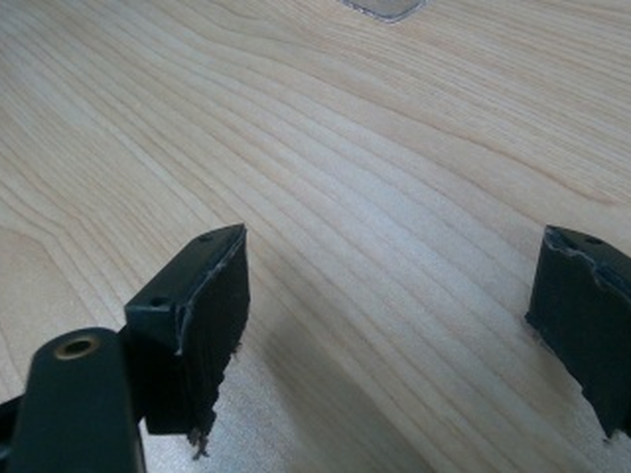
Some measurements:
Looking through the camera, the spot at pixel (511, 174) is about 4.8 in away.
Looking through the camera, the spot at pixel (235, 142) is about 5.9 in away.
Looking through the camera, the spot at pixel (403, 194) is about 5.0 in away.
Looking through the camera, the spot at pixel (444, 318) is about 4.1 in away.
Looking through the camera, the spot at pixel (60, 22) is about 8.6 in away.
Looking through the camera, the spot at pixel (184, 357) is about 2.6 in away.
